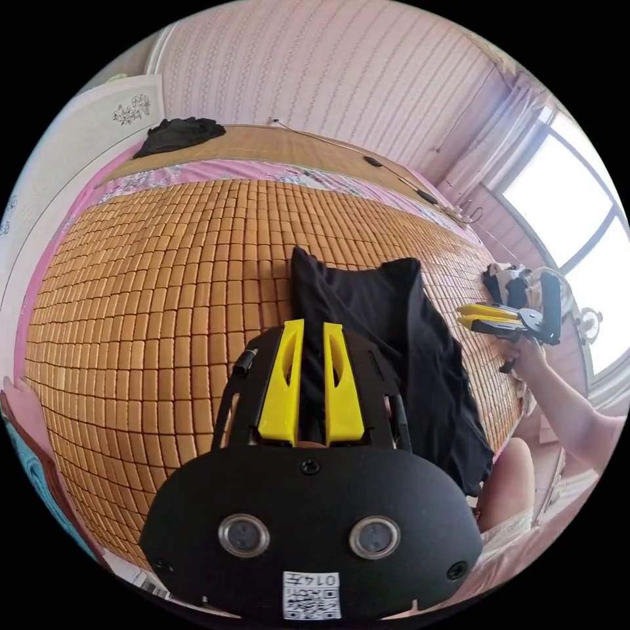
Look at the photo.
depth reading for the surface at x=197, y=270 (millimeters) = 241
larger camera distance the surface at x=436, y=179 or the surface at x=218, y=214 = surface at x=436, y=179
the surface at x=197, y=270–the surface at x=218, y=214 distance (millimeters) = 147
